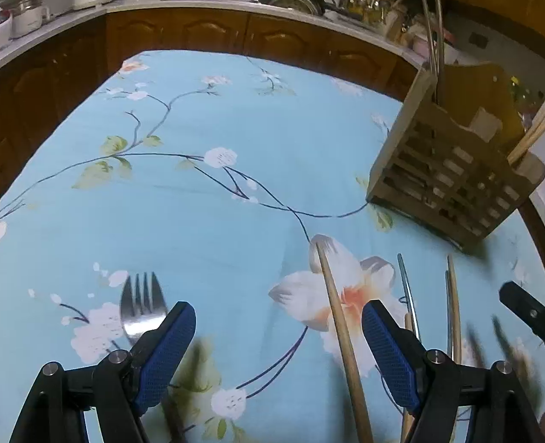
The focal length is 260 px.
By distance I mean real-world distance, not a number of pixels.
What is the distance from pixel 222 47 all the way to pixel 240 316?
3.973 ft

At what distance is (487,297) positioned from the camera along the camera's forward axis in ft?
0.67

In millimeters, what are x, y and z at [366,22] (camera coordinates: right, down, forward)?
(529, -1155, 1120)

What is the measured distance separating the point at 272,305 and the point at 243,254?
1.62 inches

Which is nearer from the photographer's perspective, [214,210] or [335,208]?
[214,210]

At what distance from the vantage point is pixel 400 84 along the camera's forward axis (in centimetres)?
97.4

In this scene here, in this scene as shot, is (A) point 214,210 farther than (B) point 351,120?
No

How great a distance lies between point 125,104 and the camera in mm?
271

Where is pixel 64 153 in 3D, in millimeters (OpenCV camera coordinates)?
(-215, -74, 203)

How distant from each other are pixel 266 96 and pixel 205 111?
3.84 inches

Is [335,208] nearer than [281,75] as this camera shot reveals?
Yes

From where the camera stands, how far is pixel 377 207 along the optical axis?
0.24 m

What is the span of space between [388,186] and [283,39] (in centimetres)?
106.8

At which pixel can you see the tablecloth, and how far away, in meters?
(203, 219), 0.190 meters

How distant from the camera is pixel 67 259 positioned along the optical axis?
14.4 cm

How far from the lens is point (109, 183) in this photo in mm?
192

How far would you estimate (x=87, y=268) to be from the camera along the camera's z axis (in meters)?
0.14

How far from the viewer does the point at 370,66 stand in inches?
40.48
